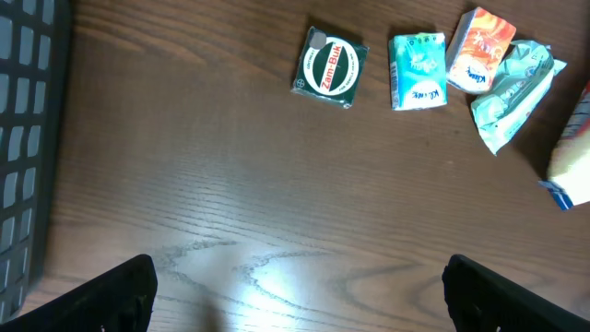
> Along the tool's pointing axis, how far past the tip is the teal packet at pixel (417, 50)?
9.8 inches forward.
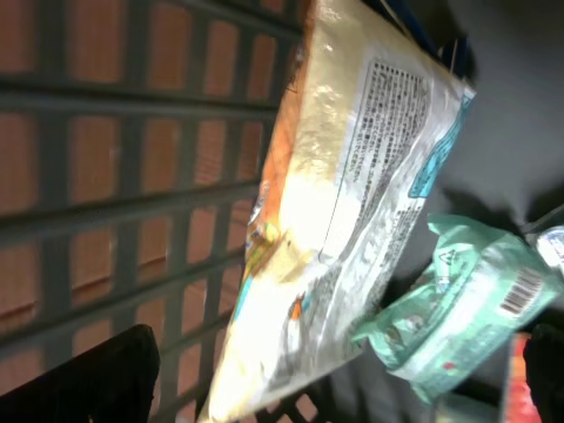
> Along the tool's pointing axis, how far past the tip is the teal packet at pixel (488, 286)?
3.4 inches forward.
